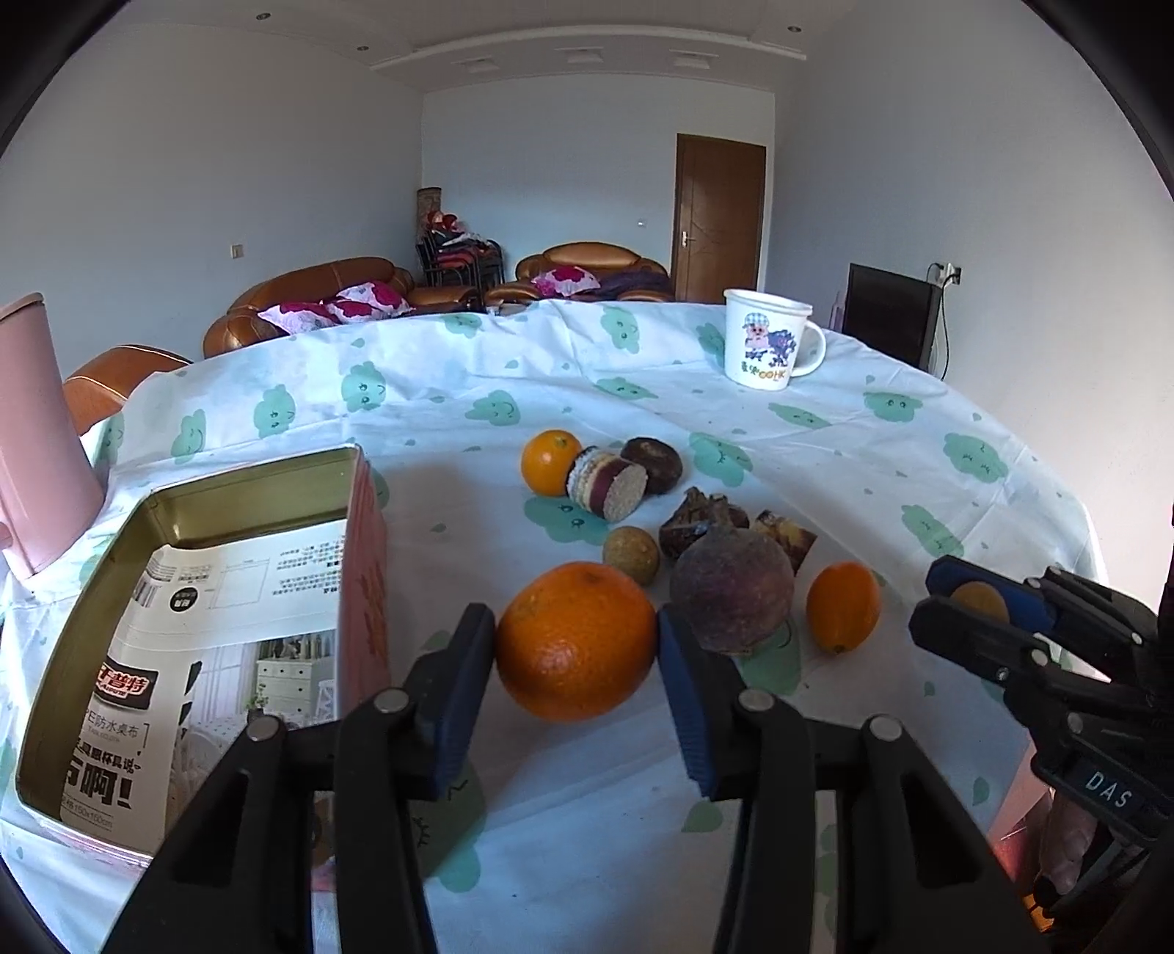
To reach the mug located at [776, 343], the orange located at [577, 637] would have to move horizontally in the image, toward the right.
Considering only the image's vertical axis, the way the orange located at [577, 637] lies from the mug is down.
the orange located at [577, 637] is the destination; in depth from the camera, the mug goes closer
